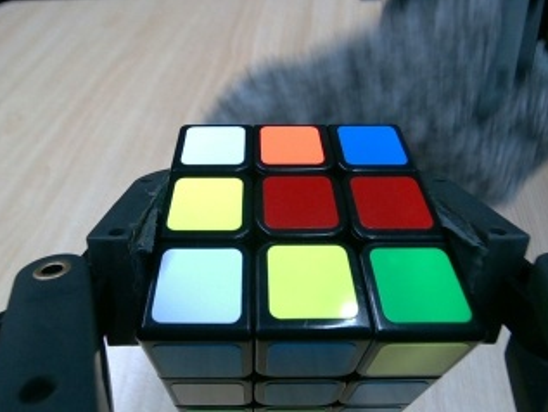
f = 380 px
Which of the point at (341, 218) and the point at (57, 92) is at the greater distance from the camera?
the point at (57, 92)
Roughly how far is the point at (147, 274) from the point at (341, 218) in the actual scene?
41 mm
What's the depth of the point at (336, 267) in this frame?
73 mm
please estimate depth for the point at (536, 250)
205 mm
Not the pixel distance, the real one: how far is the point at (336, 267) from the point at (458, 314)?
23 mm
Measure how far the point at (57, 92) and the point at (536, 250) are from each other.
396 mm
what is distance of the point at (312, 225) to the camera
79 mm
